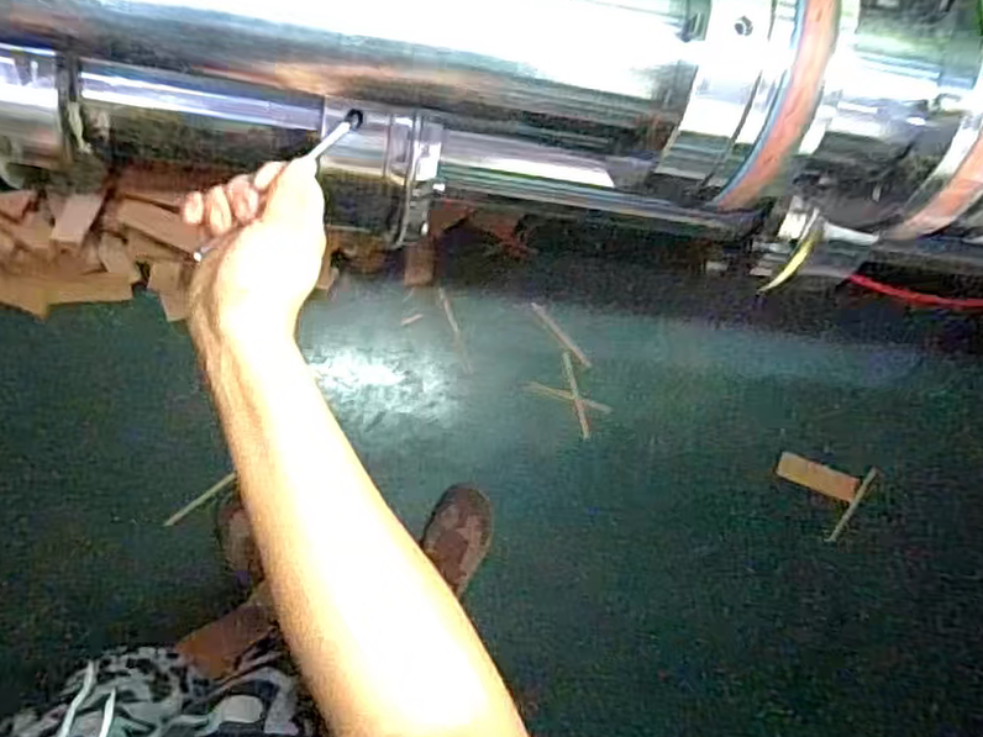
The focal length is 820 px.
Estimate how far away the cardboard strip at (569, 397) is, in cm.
139.9
